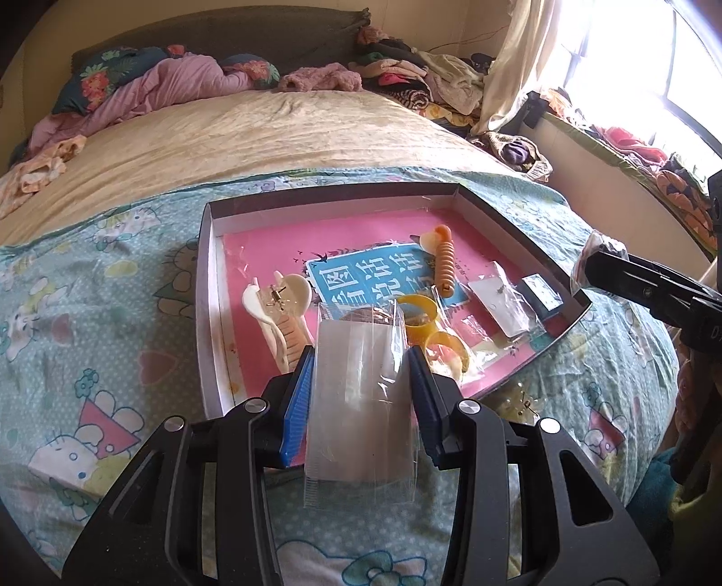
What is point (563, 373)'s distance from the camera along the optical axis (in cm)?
18.7

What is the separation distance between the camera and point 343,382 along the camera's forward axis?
4.05 inches

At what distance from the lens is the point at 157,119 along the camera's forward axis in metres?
0.639

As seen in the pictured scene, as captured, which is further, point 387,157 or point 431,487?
point 387,157

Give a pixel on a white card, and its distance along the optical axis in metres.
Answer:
(356, 405), 0.097 metres

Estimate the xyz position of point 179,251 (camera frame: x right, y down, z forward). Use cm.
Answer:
(-16.6, -3.3, 21.4)

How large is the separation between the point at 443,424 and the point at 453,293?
6.07 inches

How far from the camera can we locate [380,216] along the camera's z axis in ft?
0.970

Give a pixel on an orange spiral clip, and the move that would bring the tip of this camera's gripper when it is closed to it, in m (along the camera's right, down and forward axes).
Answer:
(444, 261), offset (0.070, -0.057, 0.094)

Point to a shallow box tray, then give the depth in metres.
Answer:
[204, 288], 0.159 metres

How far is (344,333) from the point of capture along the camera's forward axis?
116 millimetres

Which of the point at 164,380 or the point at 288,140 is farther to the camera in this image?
the point at 288,140

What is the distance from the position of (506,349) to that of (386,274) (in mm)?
114

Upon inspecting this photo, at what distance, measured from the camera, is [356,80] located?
3.616 feet

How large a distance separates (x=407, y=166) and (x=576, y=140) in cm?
160.2

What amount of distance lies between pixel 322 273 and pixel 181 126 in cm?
70.5

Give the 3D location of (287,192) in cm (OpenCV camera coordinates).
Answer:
(-6.9, -9.0, 24.8)

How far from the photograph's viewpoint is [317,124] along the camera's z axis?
0.582 metres

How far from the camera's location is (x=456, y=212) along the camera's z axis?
338mm

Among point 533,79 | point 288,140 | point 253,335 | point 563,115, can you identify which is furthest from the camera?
point 563,115
